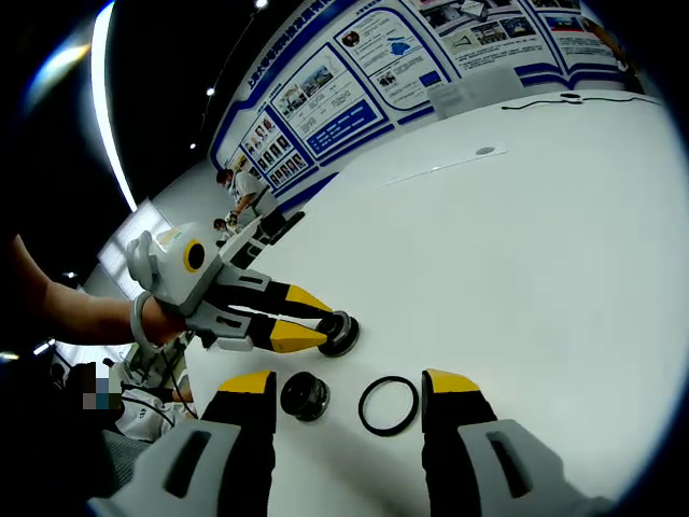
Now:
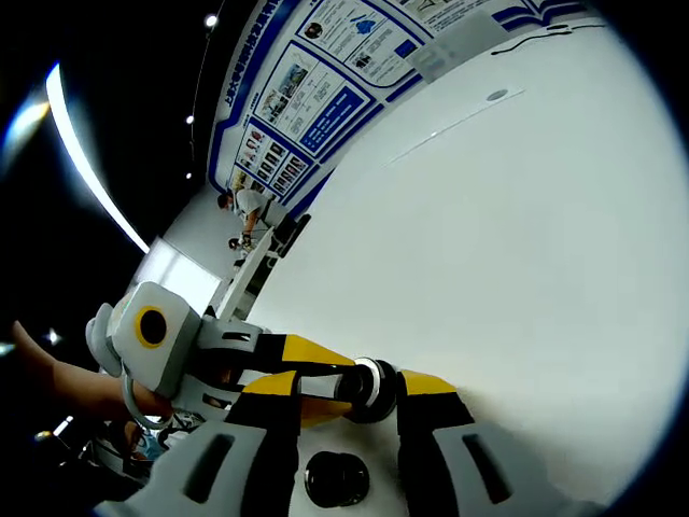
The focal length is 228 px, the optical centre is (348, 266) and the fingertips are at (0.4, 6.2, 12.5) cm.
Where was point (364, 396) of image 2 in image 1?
[334, 334]
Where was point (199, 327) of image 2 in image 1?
[220, 269]
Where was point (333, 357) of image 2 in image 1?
[320, 305]
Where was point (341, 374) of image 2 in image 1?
[322, 319]
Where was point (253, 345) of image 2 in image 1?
[264, 287]
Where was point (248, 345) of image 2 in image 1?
[260, 286]
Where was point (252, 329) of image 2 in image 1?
[264, 277]
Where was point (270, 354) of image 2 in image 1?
[276, 296]
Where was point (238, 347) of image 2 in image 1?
[252, 287]
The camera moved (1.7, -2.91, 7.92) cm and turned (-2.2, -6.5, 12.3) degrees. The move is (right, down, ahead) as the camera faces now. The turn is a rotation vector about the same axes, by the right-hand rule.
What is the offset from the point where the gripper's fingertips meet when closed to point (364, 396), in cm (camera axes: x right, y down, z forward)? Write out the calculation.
In image 1: (334, 334)
Lens distortion: too large to triangulate
Depth ≈ 11.5 cm
Right of the camera ≈ 0.9 cm
Down from the camera ≈ 7.4 cm
From the fingertips = (right, down, depth) − fingertips = (0.9, 7.4, 11.5) − (0.4, 6.2, 12.5) = (0.5, 1.2, -1.0) cm
Between the fingers? maybe
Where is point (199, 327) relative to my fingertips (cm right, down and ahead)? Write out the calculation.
In image 1: (220, 269)
Lens distortion: too large to triangulate
Depth ≈ 14.6 cm
Right of the camera ≈ -11.6 cm
Down from the camera ≈ 4.8 cm
From the fingertips = (right, down, depth) − fingertips = (-11.6, 4.8, 14.6) − (0.4, 6.2, 12.5) = (-12.0, -1.4, 2.1) cm
Between the fingers? no
